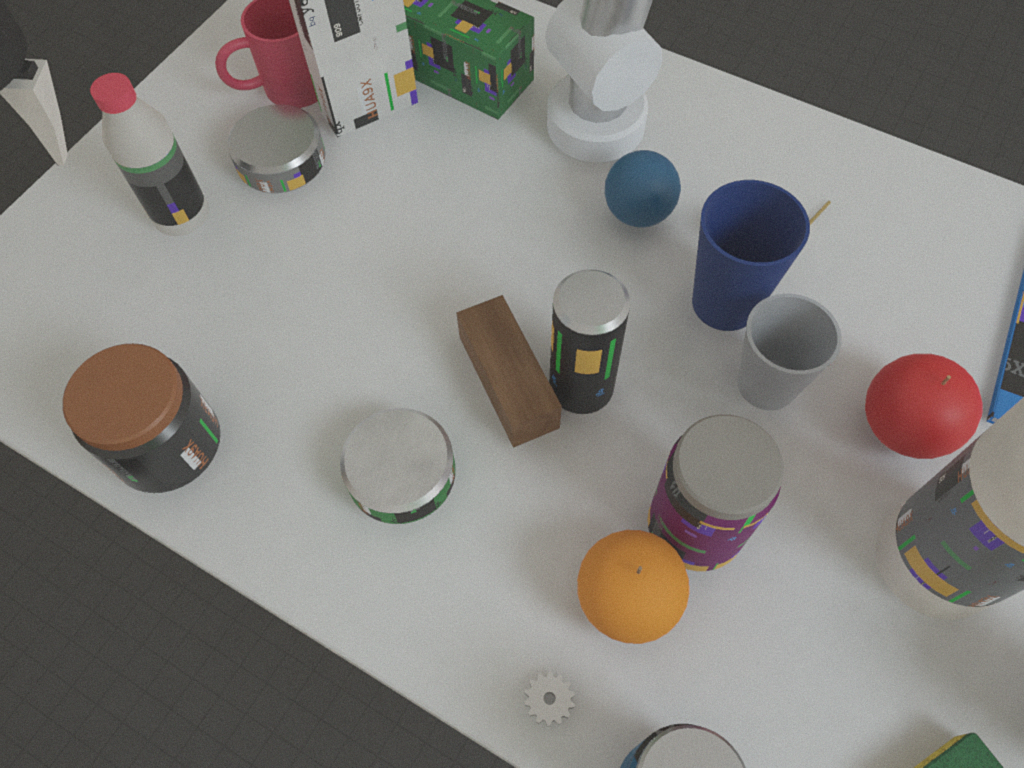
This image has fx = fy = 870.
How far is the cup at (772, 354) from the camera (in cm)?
66.9
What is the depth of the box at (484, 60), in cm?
84.8
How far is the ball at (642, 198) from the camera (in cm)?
73.4
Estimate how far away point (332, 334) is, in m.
0.738
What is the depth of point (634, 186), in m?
0.732
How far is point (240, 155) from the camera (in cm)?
78.7
